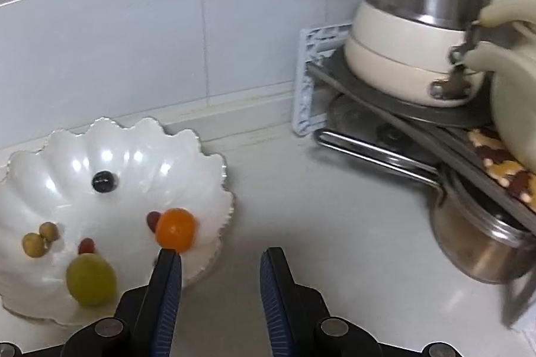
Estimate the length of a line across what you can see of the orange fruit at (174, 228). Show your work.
Actual span ≈ 3.9 cm
Edge pixels: (157, 222), (194, 235)
Apparent span = sqrt((194 - 157)^2 + (235 - 222)^2) = 39 px
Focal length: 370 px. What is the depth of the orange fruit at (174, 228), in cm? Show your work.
Distance from the camera = focal length * actual span / apparent span = 370 * 3.9 / 39 = 37.0 cm
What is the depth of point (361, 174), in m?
0.470
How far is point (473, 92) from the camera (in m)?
0.324
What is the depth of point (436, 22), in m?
0.300
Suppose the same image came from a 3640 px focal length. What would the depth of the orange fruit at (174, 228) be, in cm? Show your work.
Distance from the camera = focal length * actual span / apparent span = 3640 * 3.9 / 39 = 364.0 cm
